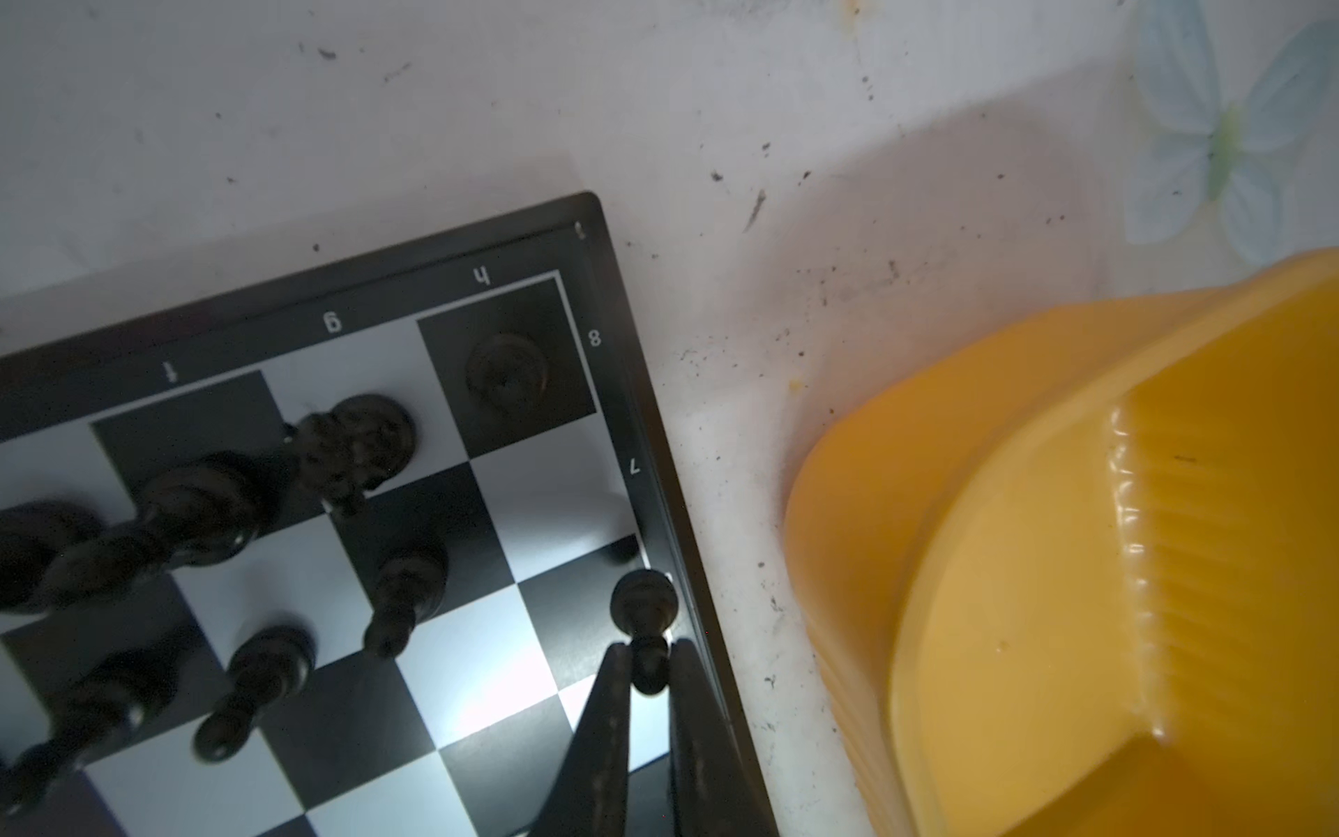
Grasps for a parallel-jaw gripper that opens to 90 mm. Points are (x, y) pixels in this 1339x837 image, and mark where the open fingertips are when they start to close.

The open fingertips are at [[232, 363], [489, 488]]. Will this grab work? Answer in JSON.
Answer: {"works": true}

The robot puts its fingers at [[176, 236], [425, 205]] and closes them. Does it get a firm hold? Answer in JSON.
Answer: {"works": false, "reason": "misses"}

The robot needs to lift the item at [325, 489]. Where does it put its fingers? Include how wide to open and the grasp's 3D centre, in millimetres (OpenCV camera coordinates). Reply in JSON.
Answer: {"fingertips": [[292, 471], [449, 413]], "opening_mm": 32, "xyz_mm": [-58, 8, 98]}

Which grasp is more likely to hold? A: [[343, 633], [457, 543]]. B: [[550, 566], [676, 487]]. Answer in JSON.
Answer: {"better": "A", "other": "misses"}

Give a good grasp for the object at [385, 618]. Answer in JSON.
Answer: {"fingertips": [[358, 644], [453, 541]]}

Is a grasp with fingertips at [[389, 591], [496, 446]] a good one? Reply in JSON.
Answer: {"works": false, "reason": "misses"}

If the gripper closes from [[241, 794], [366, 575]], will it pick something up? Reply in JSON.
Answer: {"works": false, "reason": "blocked"}

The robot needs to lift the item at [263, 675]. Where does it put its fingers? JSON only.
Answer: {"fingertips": [[256, 589], [279, 756]]}

